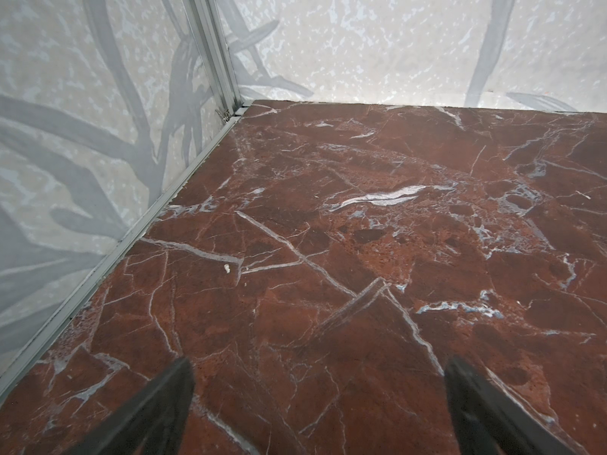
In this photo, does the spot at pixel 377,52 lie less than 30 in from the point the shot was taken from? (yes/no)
yes
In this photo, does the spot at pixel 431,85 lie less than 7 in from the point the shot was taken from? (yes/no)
no
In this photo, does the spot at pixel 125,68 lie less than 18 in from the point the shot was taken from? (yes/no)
yes
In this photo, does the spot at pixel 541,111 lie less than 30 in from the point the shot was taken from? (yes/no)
yes
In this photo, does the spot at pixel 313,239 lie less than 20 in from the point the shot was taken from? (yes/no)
yes
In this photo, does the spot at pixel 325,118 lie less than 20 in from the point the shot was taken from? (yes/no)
yes
